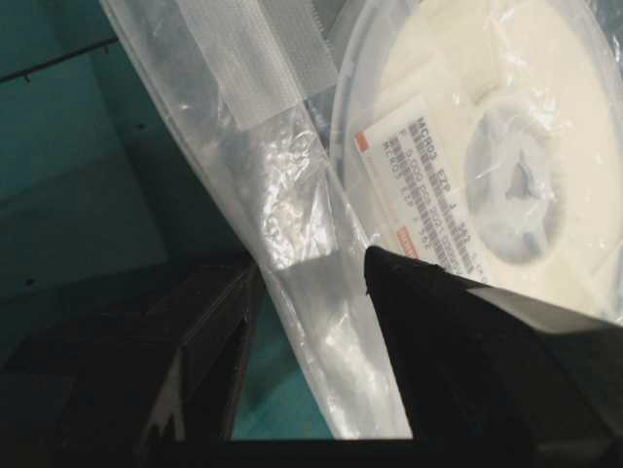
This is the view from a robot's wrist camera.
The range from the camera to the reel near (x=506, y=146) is 0.207 m.
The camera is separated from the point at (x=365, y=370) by 0.177 m.
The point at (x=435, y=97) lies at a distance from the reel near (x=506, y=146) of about 0.036 m.
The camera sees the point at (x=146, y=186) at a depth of 0.136 m.
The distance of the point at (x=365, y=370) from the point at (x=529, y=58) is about 0.119 m.
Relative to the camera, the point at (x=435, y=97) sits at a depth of 0.188 m.
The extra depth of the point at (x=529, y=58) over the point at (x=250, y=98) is 0.047 m.
